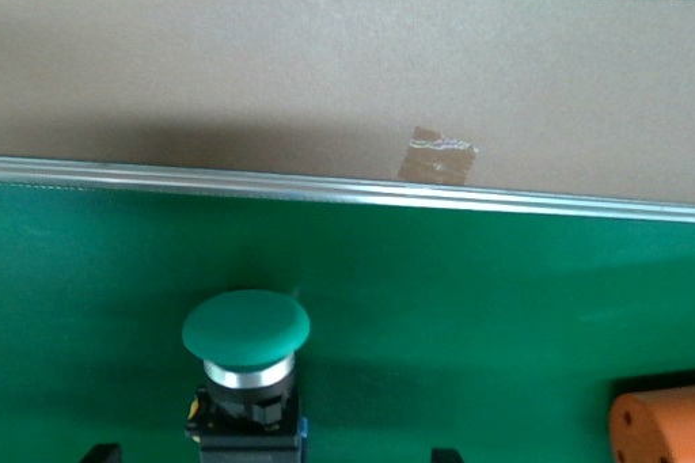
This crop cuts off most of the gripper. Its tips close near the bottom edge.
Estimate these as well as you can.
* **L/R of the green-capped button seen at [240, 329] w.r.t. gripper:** left
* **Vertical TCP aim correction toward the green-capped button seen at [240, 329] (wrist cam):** up
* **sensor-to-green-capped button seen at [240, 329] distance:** 16cm
